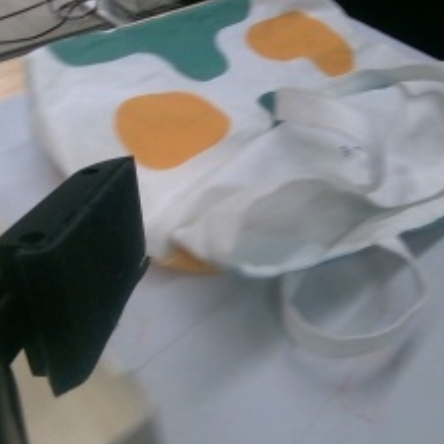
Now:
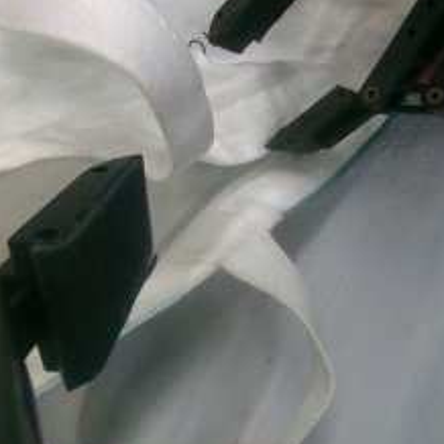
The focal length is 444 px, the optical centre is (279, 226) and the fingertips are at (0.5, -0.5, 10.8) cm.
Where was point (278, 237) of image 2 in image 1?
[404, 238]
